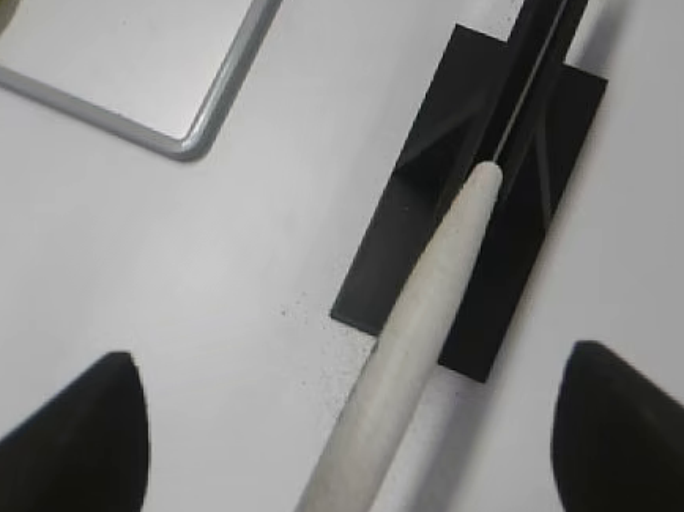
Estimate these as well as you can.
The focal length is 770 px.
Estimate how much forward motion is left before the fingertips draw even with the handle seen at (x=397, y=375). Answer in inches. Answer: 3.0 inches.
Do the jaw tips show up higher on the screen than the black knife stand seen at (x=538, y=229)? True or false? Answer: False.
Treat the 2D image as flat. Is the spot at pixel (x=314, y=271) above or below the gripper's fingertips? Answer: Above.
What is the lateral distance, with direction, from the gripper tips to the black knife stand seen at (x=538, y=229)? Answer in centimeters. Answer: Right 8.8 centimeters.
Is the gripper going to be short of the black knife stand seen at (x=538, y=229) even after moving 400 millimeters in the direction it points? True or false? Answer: False.
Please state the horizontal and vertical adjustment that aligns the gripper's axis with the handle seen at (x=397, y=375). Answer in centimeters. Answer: Right 1.3 centimeters, down 4.5 centimeters.
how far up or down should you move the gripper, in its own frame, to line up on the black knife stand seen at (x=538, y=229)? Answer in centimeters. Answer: Down 6.4 centimeters.
